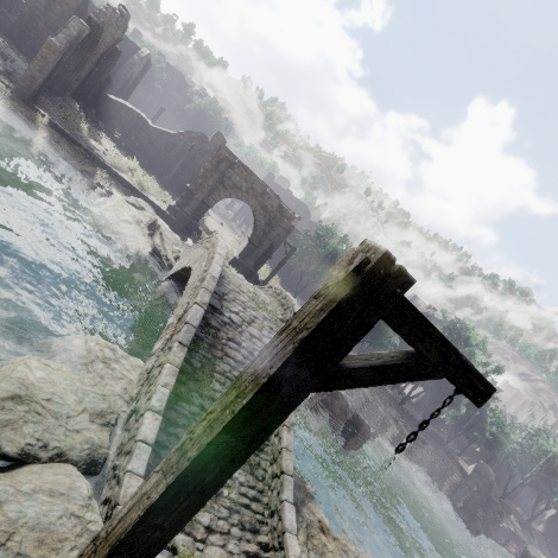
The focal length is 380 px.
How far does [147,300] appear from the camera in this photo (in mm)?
18366

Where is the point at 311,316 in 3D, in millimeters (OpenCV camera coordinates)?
(191, 221, 2137)

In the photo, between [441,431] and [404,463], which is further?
[441,431]

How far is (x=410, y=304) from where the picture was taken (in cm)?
216

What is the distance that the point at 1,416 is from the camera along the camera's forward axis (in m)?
6.02

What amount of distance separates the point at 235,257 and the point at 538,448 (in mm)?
47785

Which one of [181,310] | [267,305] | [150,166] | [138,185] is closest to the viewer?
[181,310]

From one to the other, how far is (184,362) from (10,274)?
22.7ft

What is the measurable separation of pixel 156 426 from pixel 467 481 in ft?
153

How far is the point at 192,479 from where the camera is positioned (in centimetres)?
218

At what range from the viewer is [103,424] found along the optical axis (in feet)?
25.9

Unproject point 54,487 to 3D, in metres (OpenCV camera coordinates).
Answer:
(-3.27, 3.07, 5.52)

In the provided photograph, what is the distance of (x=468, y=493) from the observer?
129ft

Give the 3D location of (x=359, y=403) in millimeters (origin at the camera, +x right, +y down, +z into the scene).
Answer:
(6931, 10728, 31358)

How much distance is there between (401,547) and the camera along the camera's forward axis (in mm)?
17765

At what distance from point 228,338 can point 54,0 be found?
34366 mm

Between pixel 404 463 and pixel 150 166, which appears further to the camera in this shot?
pixel 150 166

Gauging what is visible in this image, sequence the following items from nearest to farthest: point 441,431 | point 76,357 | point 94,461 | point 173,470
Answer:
point 173,470 < point 94,461 < point 76,357 < point 441,431

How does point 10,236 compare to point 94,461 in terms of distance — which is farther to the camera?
point 10,236

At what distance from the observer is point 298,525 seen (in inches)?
365

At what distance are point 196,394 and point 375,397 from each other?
3002 cm

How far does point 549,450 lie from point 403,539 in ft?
133

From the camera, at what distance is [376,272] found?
6.56 feet
